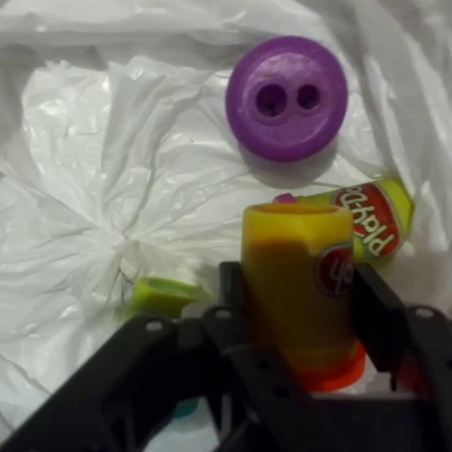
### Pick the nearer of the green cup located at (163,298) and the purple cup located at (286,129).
the purple cup

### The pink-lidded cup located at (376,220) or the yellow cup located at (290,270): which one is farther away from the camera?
the pink-lidded cup

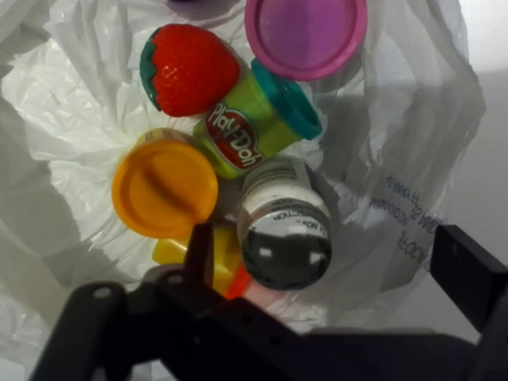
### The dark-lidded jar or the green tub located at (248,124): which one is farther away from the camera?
the green tub

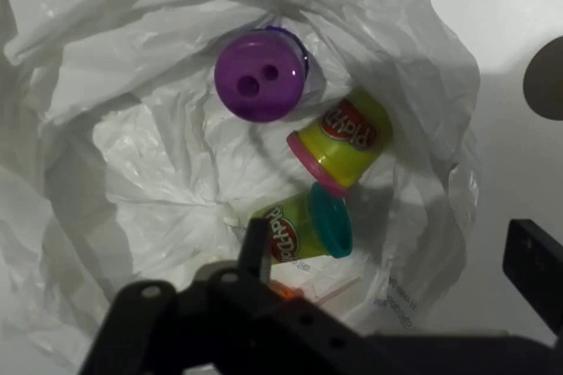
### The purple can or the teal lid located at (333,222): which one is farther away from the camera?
the teal lid

